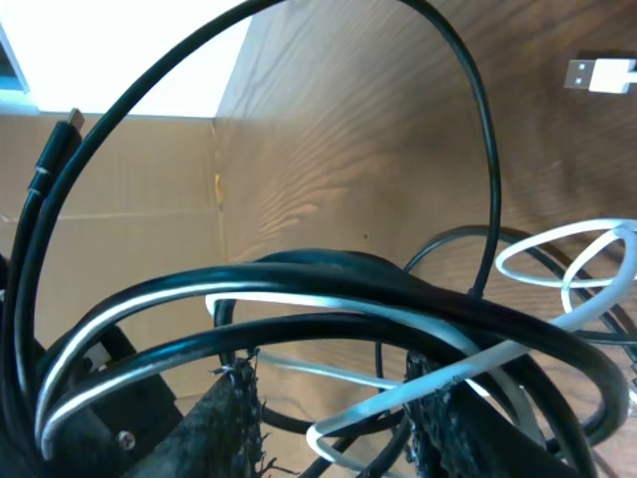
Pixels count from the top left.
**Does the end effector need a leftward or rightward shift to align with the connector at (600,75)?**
Right.

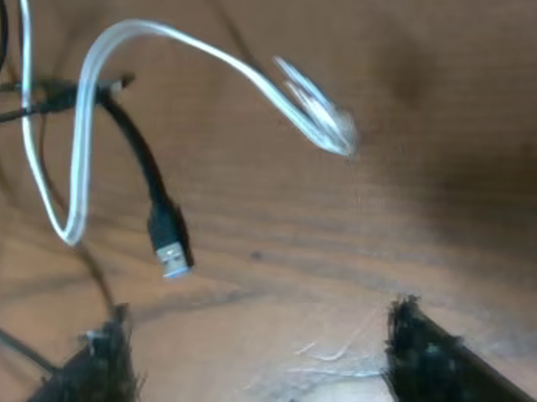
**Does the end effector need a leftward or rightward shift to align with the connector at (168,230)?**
Left.

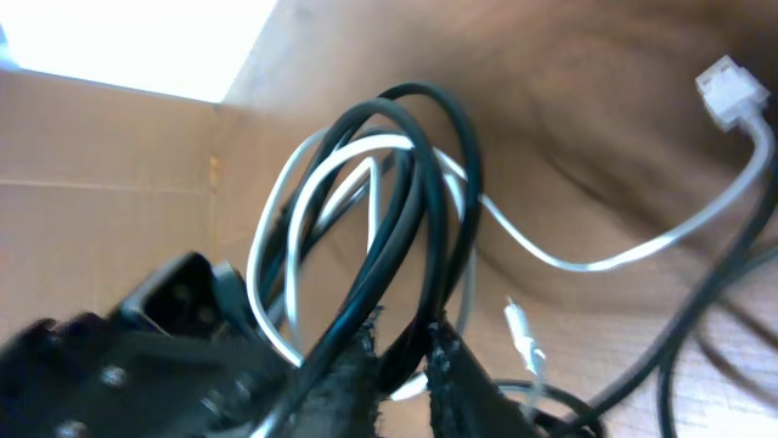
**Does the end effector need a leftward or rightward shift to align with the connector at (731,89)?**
Right.

